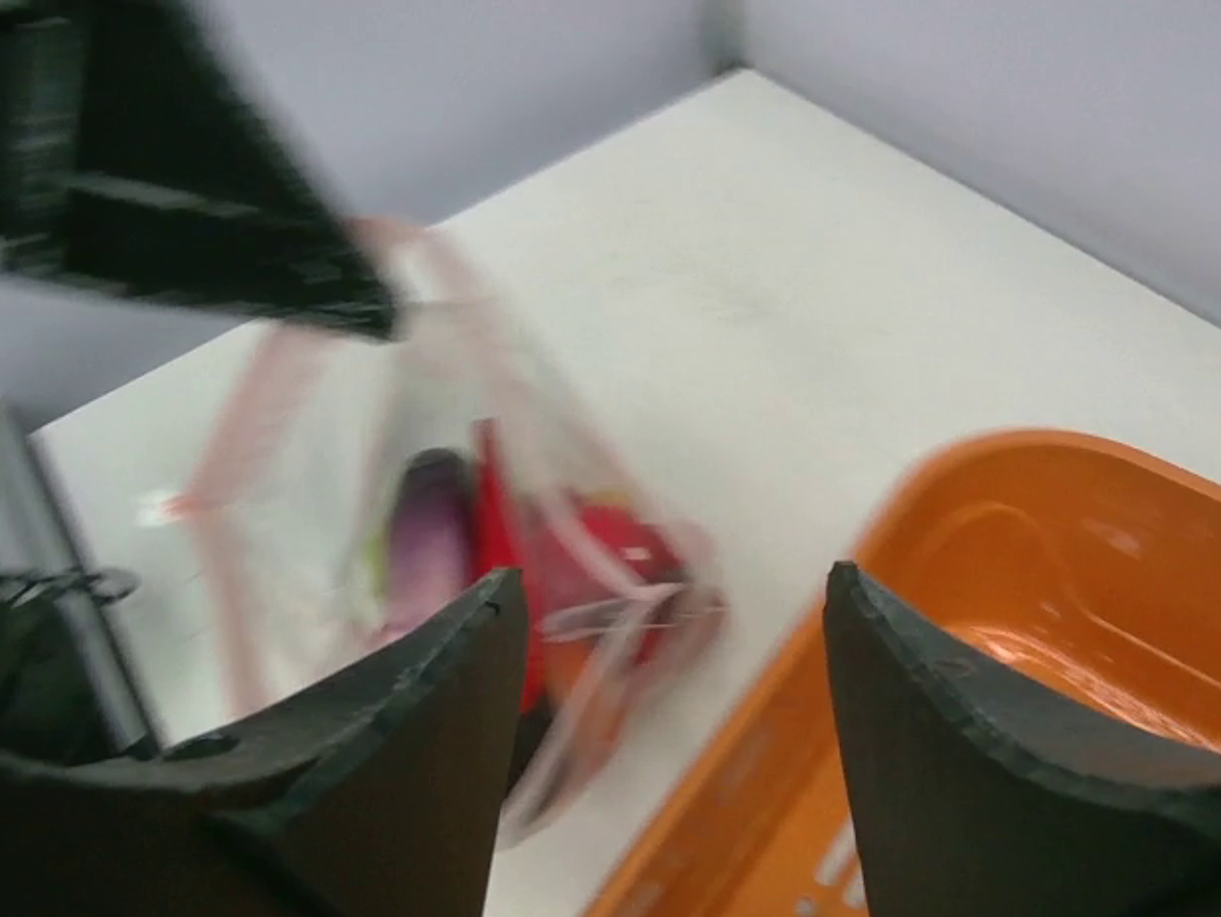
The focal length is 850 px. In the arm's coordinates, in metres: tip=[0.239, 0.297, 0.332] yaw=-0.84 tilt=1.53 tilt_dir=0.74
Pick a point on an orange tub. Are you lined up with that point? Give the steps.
Orange tub: at (1160, 597)
Where the gripper would land if lowered vertically: (723, 857)
Error right in the picture: about 0.199 m
Error up in the picture: about 0.104 m
Picture right, in the arm's axes = (cos(yaw), sin(yaw)) = (cos(-0.84), sin(-0.84)) = (0.667, -0.745)
Picture up, in the arm's axes = (-sin(yaw), cos(yaw)) = (0.745, 0.667)
Move = error right * picture right + error up * picture up = 0.199 * (0.667, -0.745) + 0.104 * (0.745, 0.667) = (0.210, -0.079) m
Goal = tip + move = (0.239, 0.297) + (0.210, -0.079) = (0.449, 0.218) m
Length of the move = sqrt(0.210^2 + (-0.079)^2) = 0.224 m
Lined up (within 0.02 m)? 0.224 >= 0.02, so no
